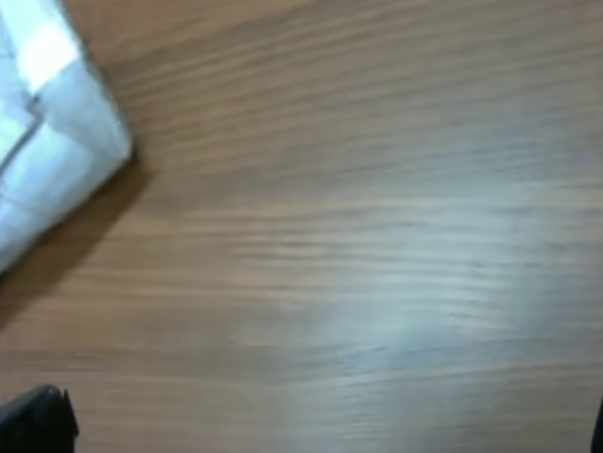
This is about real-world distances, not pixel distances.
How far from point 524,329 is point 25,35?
0.318 m

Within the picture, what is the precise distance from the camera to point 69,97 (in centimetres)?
31.2

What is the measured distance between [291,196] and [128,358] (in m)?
0.122

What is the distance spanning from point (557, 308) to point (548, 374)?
0.029 meters

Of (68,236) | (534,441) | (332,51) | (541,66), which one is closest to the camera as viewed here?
(534,441)

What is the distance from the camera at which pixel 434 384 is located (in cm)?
25.7

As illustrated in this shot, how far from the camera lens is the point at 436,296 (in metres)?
0.265

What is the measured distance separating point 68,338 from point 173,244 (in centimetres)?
7.9

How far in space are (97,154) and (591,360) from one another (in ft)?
0.866

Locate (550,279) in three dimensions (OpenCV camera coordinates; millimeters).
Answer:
(115, 24, 251)

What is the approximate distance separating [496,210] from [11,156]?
0.245 meters

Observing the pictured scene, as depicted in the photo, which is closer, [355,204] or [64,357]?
[355,204]

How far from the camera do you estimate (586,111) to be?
0.260m

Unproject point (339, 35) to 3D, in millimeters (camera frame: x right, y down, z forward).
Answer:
(21, -105, 305)

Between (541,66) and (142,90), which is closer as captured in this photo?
(541,66)

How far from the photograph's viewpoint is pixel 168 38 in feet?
1.106

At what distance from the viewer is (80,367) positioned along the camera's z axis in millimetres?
311

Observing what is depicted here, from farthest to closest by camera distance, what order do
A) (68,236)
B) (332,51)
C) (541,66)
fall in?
(68,236), (332,51), (541,66)

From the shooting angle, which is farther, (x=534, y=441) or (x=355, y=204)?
(x=355, y=204)

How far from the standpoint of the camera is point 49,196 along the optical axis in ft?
0.990

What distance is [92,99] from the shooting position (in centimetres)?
31.4

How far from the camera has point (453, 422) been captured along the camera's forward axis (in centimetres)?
25.2

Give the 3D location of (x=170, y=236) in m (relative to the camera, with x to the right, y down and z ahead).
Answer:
(-0.071, 0.005, 0.311)
